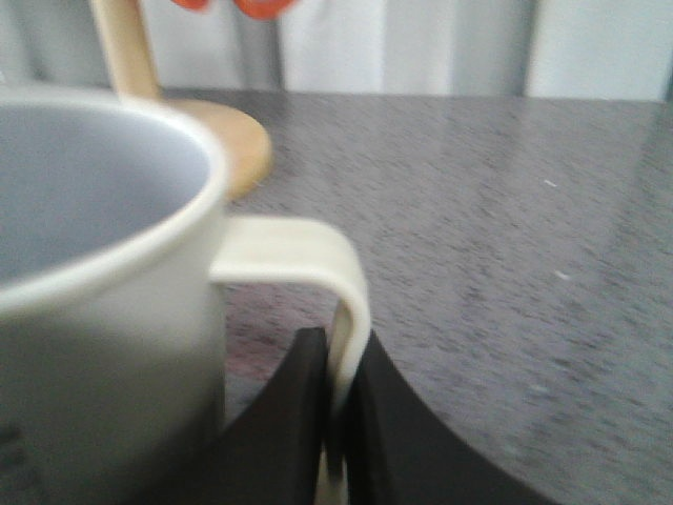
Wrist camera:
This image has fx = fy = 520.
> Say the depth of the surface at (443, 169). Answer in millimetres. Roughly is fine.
291 mm.
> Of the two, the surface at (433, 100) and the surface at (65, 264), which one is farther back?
The surface at (433, 100).
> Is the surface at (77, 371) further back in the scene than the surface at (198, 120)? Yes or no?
No.
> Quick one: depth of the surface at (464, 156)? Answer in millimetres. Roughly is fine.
304 mm.
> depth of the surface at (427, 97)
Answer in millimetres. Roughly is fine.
382 mm.
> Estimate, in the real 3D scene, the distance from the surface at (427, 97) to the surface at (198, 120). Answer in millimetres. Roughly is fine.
168 mm.
